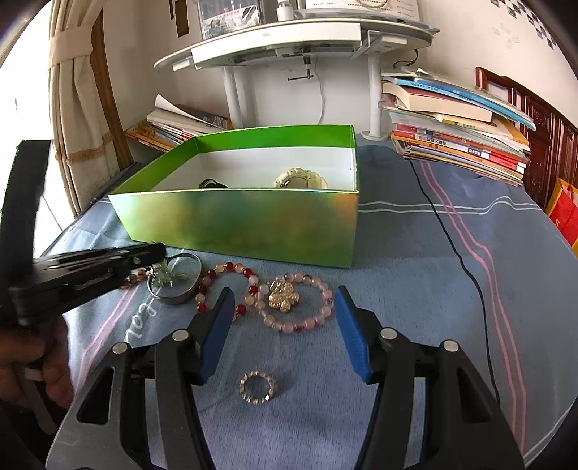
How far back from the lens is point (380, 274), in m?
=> Maybe 0.174 m.
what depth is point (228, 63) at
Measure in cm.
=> Estimated at 32.8 cm.
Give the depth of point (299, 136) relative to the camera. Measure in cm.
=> I'd estimate 31.2 cm.
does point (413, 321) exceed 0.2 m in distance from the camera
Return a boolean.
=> false
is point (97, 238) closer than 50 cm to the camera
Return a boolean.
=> true
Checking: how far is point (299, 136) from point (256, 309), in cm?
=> Straight line: 25.8 cm.
